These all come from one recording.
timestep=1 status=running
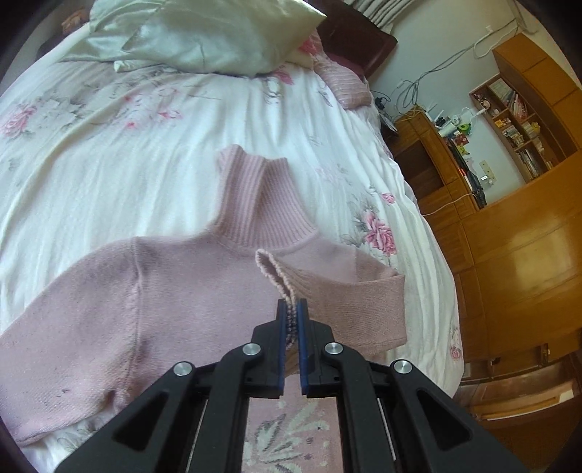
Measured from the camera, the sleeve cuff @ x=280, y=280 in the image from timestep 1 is 14.3 cm away.
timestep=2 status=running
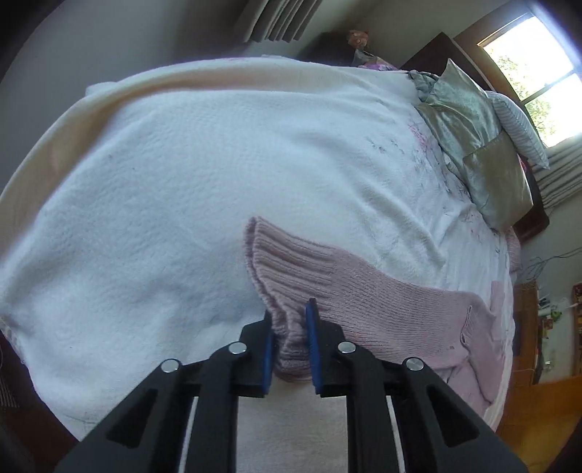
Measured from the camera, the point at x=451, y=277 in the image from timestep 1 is 68.9 cm away.
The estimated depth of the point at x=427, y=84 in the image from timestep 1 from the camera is 138.3 cm.
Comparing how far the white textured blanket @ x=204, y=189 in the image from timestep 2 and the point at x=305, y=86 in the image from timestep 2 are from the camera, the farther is the point at x=305, y=86 in the image from timestep 2.
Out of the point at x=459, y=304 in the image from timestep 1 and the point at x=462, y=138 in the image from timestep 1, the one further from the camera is the point at x=462, y=138 in the image from timestep 1.
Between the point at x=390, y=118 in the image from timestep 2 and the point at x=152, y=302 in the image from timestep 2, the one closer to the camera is the point at x=152, y=302 in the image from timestep 2.
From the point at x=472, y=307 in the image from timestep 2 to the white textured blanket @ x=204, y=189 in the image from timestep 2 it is 53.0 cm.
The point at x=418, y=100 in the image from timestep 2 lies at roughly 62.8 cm from the camera.
